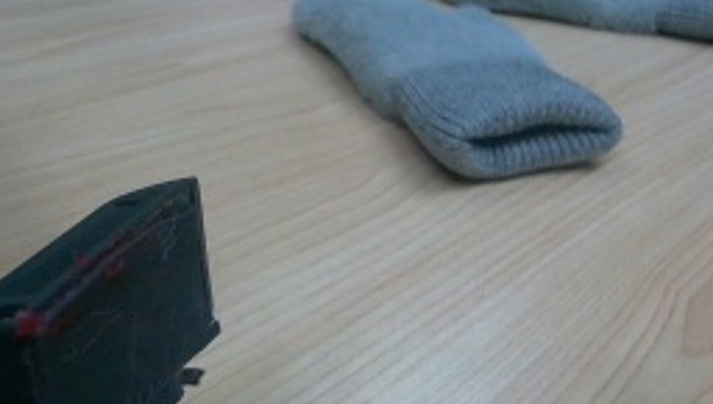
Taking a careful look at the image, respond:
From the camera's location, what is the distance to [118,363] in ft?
0.240

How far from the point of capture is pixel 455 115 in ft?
0.739

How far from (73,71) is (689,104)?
0.324 metres

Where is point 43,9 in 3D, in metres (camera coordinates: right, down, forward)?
(-0.201, -0.125, 0.417)

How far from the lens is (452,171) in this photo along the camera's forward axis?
0.247m

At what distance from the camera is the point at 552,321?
0.175 metres

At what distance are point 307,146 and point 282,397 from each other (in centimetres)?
13.0

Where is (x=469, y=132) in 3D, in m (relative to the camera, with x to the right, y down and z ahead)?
(0.042, -0.026, 0.221)

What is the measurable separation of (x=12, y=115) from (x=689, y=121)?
0.320 meters

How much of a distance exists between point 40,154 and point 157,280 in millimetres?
208

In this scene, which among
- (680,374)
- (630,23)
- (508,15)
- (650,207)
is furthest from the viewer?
(508,15)

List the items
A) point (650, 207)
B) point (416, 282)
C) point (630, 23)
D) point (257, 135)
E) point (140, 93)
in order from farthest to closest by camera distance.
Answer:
point (630, 23) → point (140, 93) → point (257, 135) → point (650, 207) → point (416, 282)

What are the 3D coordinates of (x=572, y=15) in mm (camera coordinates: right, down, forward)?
(148, -128, 397)

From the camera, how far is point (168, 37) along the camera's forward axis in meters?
0.372

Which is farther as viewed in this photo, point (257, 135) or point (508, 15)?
point (508, 15)

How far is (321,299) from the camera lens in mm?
187

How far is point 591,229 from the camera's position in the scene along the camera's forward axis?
0.212 m

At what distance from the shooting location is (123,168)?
24.9 centimetres

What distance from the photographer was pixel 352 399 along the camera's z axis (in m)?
0.156

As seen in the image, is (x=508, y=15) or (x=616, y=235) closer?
(x=616, y=235)

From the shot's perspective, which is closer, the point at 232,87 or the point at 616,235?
the point at 616,235

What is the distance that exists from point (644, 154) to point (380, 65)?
12.7 cm

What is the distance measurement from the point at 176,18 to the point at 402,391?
325 mm
